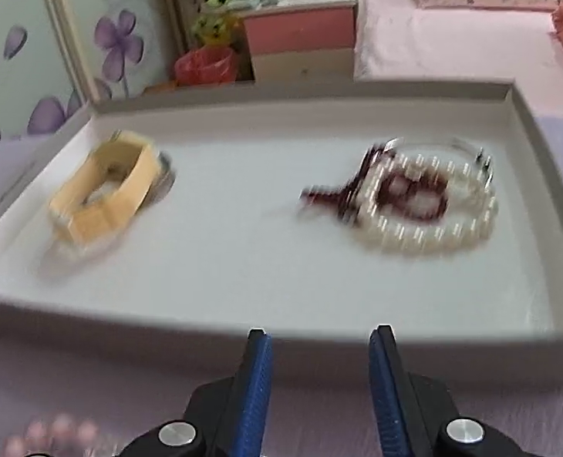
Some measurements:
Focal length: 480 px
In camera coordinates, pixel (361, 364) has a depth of 6.1 in.
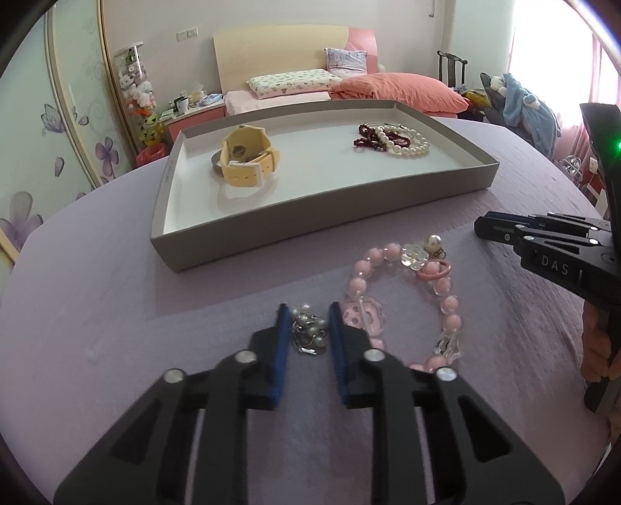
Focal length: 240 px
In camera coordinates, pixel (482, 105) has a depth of 55.5 in.
